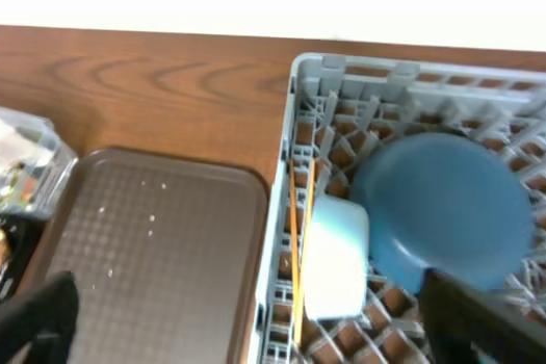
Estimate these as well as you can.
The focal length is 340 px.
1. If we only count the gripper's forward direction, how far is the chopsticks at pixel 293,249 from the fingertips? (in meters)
0.290 meters
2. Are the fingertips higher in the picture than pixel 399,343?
yes
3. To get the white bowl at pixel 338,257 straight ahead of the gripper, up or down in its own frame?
down
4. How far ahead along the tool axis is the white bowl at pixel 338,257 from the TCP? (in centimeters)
15.2 centimeters
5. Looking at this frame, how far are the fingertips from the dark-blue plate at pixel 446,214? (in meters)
0.331 meters
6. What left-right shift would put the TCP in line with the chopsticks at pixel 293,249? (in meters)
right 0.054 meters
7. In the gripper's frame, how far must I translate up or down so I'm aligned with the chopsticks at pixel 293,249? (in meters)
down 0.200 meters
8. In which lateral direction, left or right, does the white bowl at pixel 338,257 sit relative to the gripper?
right
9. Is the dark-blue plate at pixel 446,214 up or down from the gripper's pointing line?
down
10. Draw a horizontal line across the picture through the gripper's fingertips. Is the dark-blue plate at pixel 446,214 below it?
no
